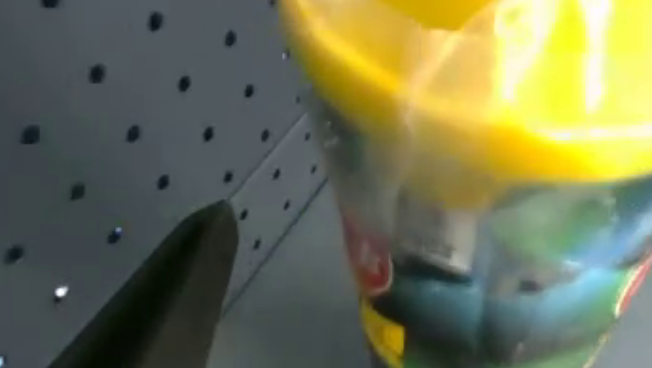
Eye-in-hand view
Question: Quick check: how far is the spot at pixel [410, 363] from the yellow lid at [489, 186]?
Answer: About 7.0 cm apart.

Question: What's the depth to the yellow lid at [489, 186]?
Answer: The camera is 7.9 cm from the yellow lid at [489, 186].

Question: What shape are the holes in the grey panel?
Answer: The holes in the panel are small and round.

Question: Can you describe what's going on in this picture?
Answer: A container with a yellow top and a colorful printed label fills much of the right side, seen up close and blurry. On the left is a grey panel dotted with rows of holes, and a dark, tapered gripper finger reaches in from the bottom. The container seems to be standing on a plain grey surface.

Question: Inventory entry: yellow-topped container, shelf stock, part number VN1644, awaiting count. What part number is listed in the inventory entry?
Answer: The part number listed is VN1644.

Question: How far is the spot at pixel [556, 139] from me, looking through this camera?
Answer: 7.0 cm from the camera.

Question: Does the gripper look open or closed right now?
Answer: Can't tell, only one finger shows

